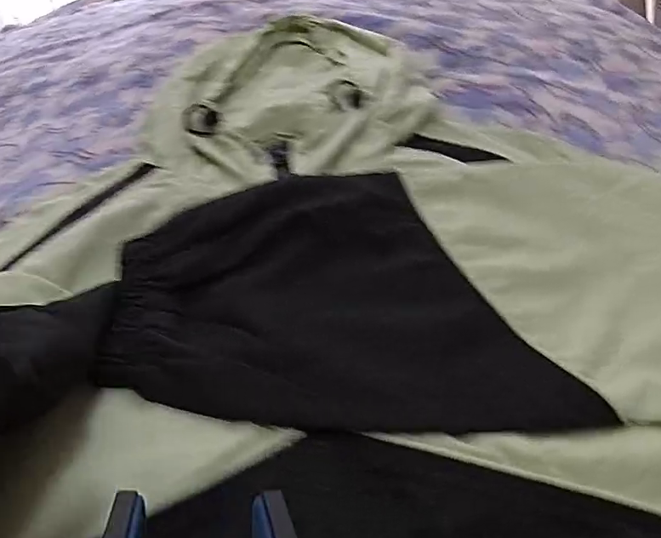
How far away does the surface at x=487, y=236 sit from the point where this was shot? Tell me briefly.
The depth of the surface at x=487, y=236 is 11.8in.
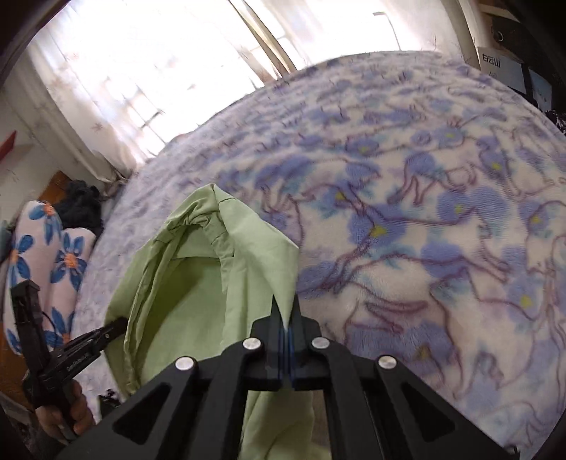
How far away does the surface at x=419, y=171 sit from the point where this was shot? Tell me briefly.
The depth of the surface at x=419, y=171 is 7.5in.
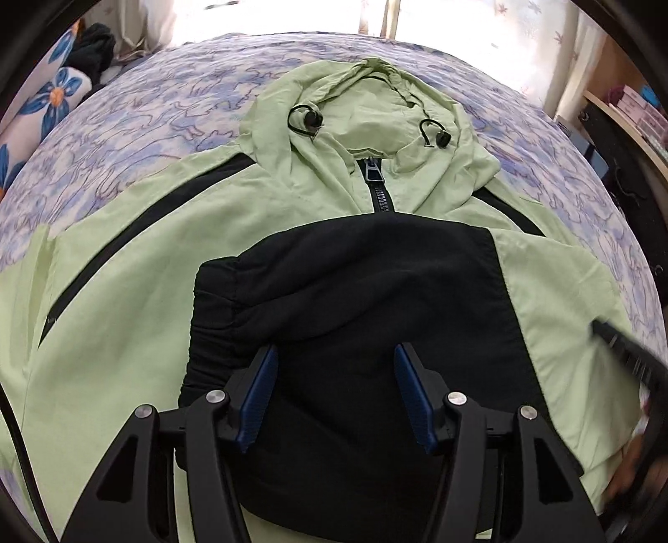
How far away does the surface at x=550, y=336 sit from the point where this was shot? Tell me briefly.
The depth of the surface at x=550, y=336 is 5.0in.
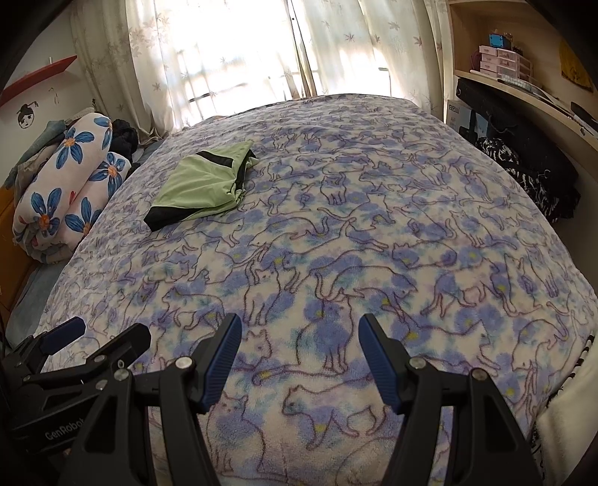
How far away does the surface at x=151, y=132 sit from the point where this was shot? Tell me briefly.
The depth of the surface at x=151, y=132 is 44.5in.
